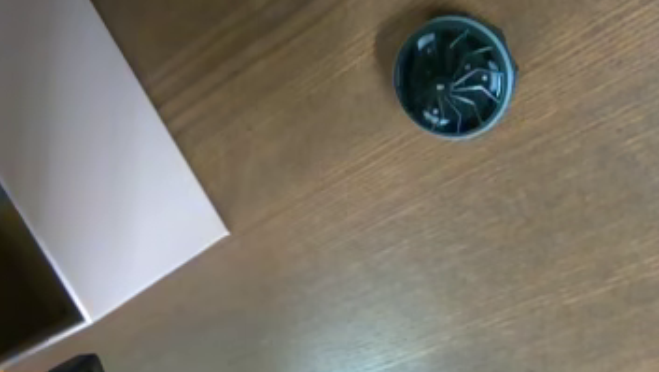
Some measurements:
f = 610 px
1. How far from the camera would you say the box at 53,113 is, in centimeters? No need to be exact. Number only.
30
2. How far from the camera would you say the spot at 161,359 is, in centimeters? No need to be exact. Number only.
43
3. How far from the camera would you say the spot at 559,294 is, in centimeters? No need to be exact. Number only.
29
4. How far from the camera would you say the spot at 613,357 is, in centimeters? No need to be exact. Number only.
28
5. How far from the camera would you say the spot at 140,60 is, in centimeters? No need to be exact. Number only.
35
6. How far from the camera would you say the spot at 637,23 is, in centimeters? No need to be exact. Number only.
23
